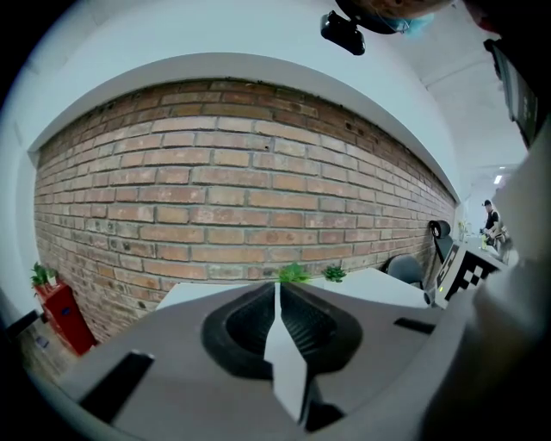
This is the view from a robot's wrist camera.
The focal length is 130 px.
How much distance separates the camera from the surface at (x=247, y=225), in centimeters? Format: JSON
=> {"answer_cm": 37}
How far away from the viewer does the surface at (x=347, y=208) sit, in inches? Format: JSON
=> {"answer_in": 18}
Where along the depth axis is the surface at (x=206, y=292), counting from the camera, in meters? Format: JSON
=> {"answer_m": 0.31}
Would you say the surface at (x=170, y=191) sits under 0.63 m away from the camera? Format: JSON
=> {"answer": true}
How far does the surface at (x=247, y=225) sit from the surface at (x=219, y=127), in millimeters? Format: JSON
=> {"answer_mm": 317}
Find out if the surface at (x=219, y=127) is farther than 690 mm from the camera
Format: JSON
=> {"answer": false}
